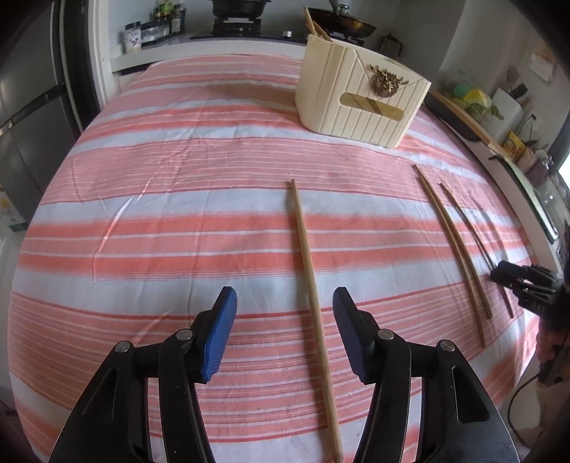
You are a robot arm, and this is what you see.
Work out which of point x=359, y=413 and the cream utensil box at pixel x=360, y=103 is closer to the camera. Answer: Closer: point x=359, y=413
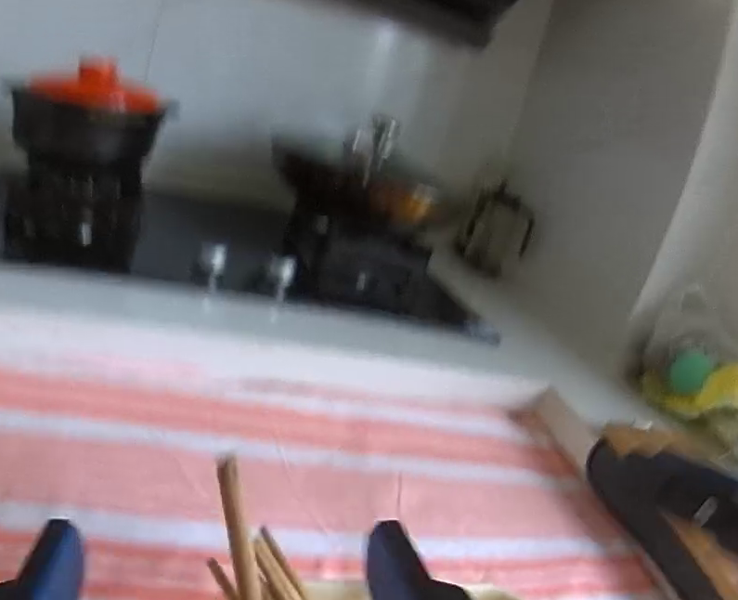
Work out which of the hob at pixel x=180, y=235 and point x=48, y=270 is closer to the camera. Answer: Closer: point x=48, y=270
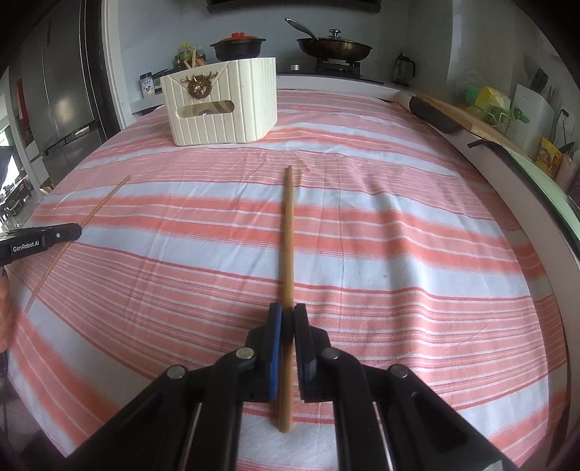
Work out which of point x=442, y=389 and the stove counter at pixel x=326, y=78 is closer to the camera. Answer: Closer: point x=442, y=389
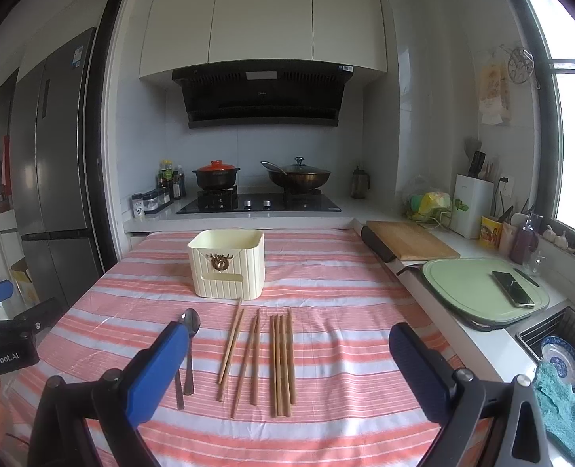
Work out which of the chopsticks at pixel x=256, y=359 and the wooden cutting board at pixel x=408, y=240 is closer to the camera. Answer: Closer: the chopsticks
